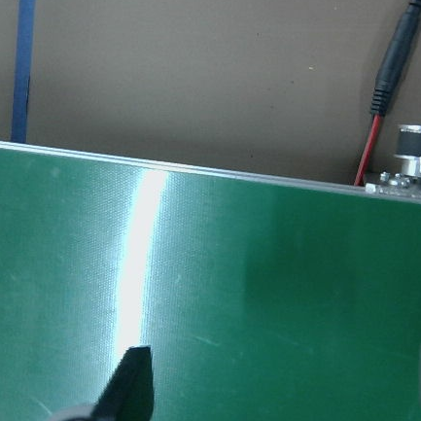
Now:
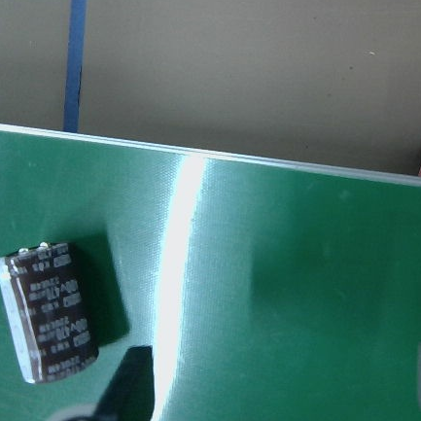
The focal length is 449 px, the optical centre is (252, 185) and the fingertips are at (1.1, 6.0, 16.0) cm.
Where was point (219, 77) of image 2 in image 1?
[168, 88]
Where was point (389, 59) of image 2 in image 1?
[326, 74]
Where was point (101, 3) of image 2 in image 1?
[49, 14]
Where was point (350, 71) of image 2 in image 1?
[291, 85]
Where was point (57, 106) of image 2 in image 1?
[5, 115]
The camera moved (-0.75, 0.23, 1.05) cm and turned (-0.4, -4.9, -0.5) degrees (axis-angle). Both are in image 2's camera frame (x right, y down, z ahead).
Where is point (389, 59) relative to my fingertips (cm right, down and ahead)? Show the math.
In image 1: (326, 74)
Lens distortion: small
With the camera's turn undone = (326, 74) rotated by (0.4, 4.9, 0.5) degrees = (367, 69)
Parallax in x = 367 - 389 = -22 px
Pixels from centre = 367 - 252 = 115 px
Depth = (focal length * move right - pixels from centre * move ahead) / parallax = (449 * (-0.75) - 115 * 1.05) / (-22) = (-336.75 - 120.75) / (-22) = -457.5 / (-22) = 20.8 cm
Right of the camera = (x - centre x) * depth / focal length = (389 - 252) * 20.8 / 449 = 6.3 cm
Down from the camera = (y - centre y) * depth / focal length = (59 - 185) * 20.8 / 449 = -5.8 cm
From the fingertips = (right, down, depth) - fingertips = (6.3, -5.8, 20.8) - (1.1, 6.0, 16.0) = (5.2, -11.8, 4.8) cm
Would closing now pinch that exact spot? no
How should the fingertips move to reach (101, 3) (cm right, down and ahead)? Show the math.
In image 1: (49, 14)
Lens distortion: small, but the parallax is too slight for a reliable depth
Depth ≈ 25.9 cm
Right of the camera = (x - centre x) * depth / focal length = (101 - 252) * 25.9 / 449 = -8.7 cm
Down from the camera = (y - centre y) * depth / focal length = (3 - 185) * 25.9 / 449 = -10.5 cm
From the fingertips = (right, down, depth) - fingertips = (-8.7, -10.5, 25.9) - (1.1, 6.0, 16.0) = (-9.8, -16.5, 9.9) cm
Would closing now pinch that exact spot? no
